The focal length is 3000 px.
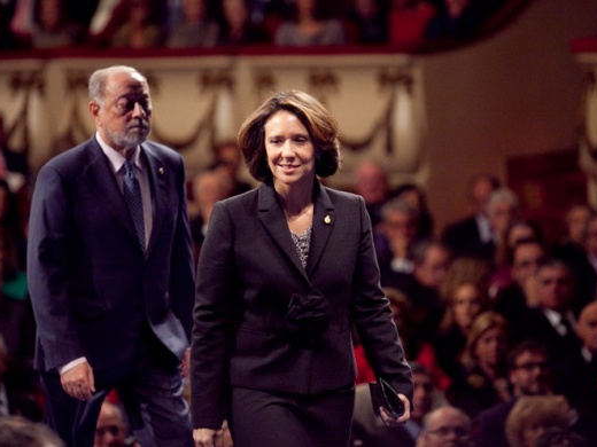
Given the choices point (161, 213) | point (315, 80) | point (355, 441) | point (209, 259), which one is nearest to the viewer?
point (209, 259)

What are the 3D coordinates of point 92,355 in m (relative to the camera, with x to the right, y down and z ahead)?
(-0.65, 0.42, 9.47)

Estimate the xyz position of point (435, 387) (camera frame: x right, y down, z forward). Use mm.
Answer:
(618, 742, 13527)

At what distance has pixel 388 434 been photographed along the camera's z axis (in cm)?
1231

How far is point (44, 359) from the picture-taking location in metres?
9.46

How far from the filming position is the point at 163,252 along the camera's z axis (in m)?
9.59

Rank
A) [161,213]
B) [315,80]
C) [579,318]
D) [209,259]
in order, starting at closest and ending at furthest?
[209,259]
[161,213]
[579,318]
[315,80]

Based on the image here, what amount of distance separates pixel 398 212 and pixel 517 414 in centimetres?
446

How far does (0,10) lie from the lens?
69.8 feet

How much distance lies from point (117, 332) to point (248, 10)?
11048 millimetres

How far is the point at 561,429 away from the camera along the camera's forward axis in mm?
12357

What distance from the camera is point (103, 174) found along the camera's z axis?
945 centimetres

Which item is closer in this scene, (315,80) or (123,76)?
(123,76)

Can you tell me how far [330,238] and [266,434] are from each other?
59cm

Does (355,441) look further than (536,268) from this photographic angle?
No

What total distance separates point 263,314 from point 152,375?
60.0 inches

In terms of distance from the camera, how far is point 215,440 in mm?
8061

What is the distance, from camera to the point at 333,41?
776 inches

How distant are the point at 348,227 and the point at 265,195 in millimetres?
255

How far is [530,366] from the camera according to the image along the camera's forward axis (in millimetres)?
13083

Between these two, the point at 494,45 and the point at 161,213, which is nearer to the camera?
the point at 161,213

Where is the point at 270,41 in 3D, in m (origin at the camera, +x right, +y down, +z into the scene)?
(-0.19, -1.23, 20.33)

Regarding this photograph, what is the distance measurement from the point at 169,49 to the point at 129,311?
1105cm
